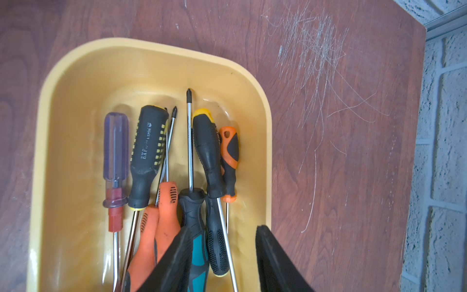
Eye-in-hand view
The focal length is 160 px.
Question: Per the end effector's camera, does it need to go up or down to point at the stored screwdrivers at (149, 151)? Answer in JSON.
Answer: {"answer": "up"}

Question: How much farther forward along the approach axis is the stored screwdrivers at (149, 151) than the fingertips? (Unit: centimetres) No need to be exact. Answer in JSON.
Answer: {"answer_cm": 7}

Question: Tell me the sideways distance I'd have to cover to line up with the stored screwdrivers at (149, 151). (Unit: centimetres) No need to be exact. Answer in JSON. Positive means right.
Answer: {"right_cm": -7}

